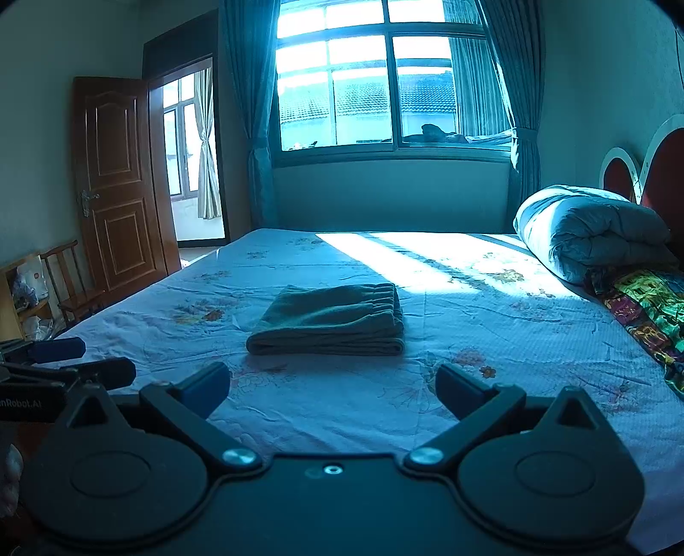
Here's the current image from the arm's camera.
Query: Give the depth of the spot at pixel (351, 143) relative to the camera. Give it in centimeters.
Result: The camera is 201 centimetres from the spot at pixel (351, 143).
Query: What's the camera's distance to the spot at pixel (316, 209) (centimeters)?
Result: I'd say 206 centimetres.
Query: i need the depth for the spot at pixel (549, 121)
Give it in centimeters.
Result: Somewhere near 143 centimetres.
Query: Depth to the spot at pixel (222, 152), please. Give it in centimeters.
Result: It's 208 centimetres away.
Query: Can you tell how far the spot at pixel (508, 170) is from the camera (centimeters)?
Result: The camera is 171 centimetres from the spot at pixel (508, 170).
